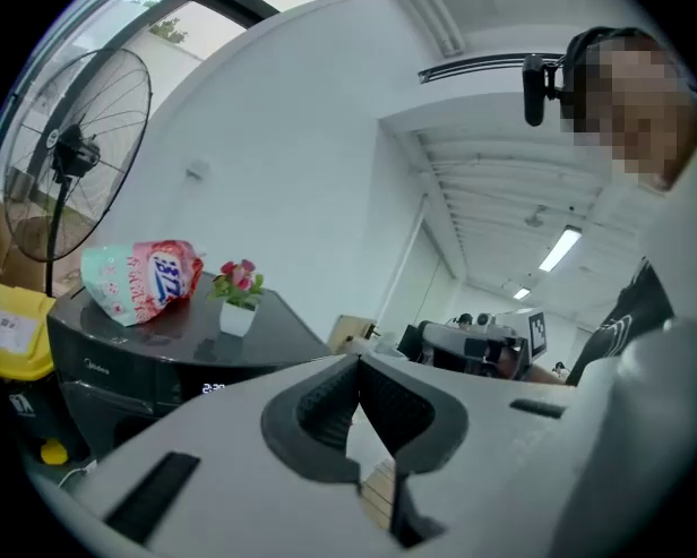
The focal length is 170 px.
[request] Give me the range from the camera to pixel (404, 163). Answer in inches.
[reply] 59.8 in.
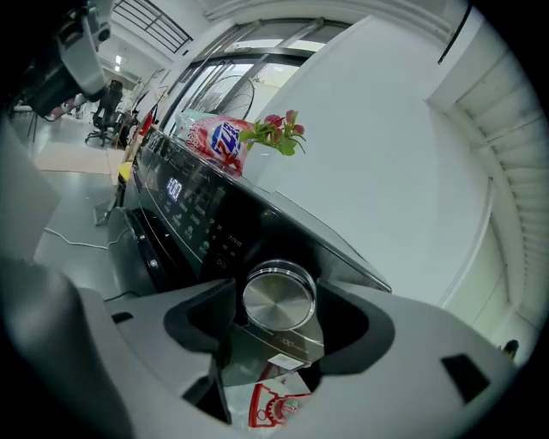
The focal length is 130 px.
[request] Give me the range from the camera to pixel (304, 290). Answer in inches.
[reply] 3.5 in.
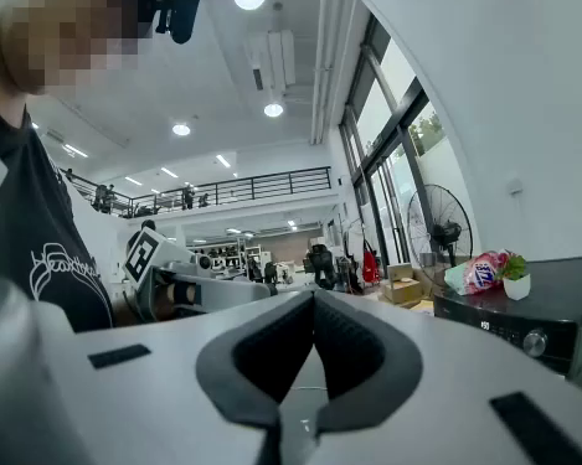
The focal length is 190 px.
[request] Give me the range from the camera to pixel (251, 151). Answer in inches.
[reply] 220.6 in.
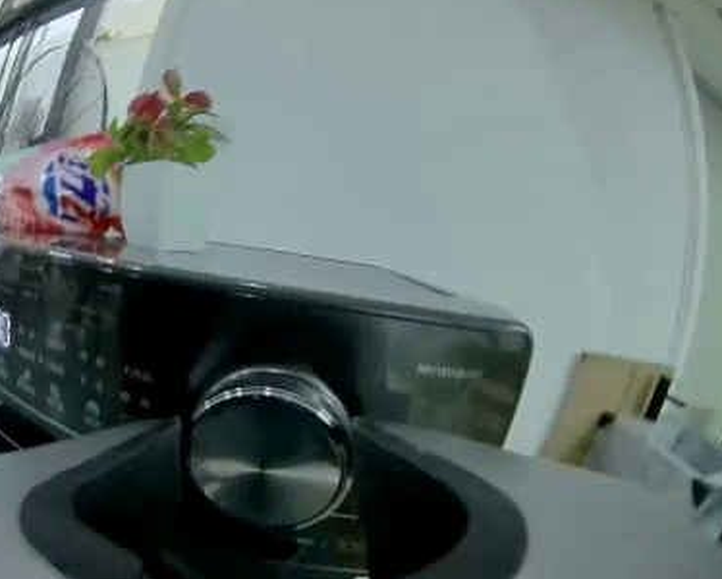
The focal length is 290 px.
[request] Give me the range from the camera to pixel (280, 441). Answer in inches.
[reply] 3.5 in.
